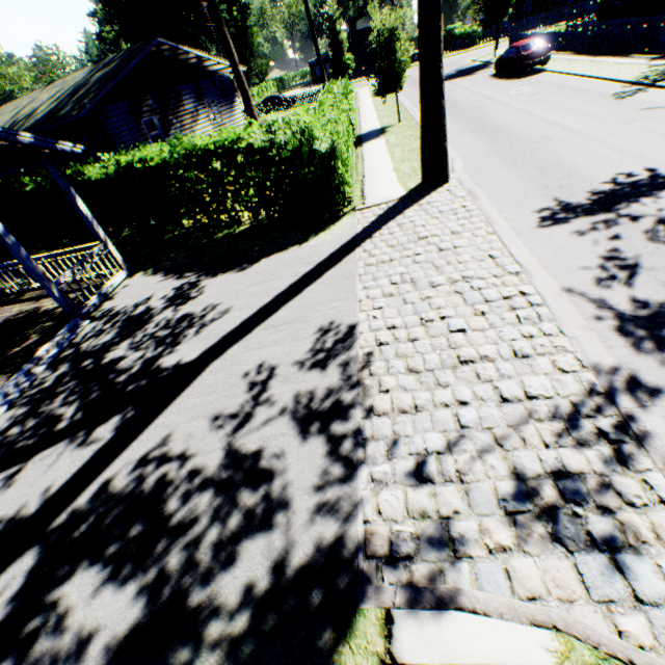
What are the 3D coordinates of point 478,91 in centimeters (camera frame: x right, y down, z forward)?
(936, -1542, 2131)

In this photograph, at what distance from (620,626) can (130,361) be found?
27.2 ft

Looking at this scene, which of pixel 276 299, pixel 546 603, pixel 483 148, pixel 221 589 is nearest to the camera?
pixel 546 603

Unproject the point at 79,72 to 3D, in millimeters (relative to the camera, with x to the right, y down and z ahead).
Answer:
(-16467, -16941, 21641)

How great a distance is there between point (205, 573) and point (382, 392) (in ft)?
10.2

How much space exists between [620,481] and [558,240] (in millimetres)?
5239

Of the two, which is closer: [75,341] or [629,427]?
[629,427]

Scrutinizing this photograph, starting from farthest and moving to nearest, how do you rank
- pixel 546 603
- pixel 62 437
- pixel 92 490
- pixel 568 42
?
pixel 568 42, pixel 62 437, pixel 92 490, pixel 546 603

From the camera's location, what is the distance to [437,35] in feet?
27.8

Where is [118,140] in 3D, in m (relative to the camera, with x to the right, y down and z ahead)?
(-11.25, -10.10, 17.52)

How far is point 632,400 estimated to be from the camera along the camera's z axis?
4.07 metres

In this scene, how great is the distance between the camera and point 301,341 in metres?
6.40

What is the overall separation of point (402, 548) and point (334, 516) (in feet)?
2.71

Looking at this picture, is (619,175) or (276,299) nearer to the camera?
(276,299)

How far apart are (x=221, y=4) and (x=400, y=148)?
72807 millimetres

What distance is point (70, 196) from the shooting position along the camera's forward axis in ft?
30.8

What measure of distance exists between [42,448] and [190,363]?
2765 mm

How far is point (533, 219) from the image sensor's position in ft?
25.6

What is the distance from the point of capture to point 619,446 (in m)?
3.71

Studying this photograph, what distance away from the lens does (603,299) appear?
5.43m

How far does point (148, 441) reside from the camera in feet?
17.6

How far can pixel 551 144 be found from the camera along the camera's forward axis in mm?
11289
